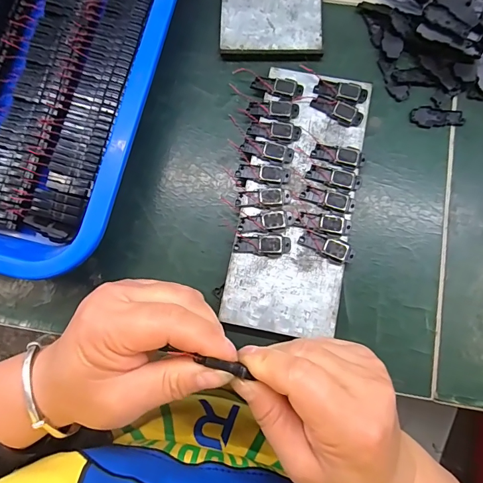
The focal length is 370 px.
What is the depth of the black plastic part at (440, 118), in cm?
28.5
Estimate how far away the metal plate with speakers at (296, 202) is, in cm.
27.2
